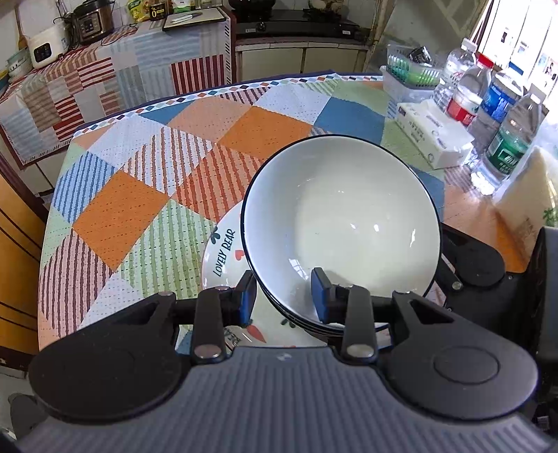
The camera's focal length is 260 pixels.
What's the z-distance of the tablecloth located at x=140, y=181 from the camera, in centimeters? No need to be exact. Return JSON.

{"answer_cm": 34}

Please estimate how far the tablecloth located at x=140, y=181 lies from the plate located at x=223, y=251. [centimeters] No need to be exact. Return JSON.

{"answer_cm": 20}

how far is the point at x=482, y=205 from the point at x=172, y=78 in real life
[centimeters] No need to be exact. Return JSON.

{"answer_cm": 126}

Is it the point at x=485, y=93 or the plate located at x=223, y=251 that's farther from the camera? Return JSON.

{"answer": "point at x=485, y=93"}

Depth estimate for the point at x=172, y=78, please. [centimeters] No need to be exact. Return JSON.

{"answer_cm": 103}

Which is closest to the camera between the point at x=157, y=318 and the point at x=185, y=83? Return JSON.

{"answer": "point at x=157, y=318"}

What is the distance between the point at x=313, y=10 and the point at x=367, y=18, measured point to point, in centimeters? No need to be exact. Return JSON.

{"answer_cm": 31}

distance from camera to the point at x=313, y=10, in centimeters? No need to be exact. Return JSON.

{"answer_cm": 114}

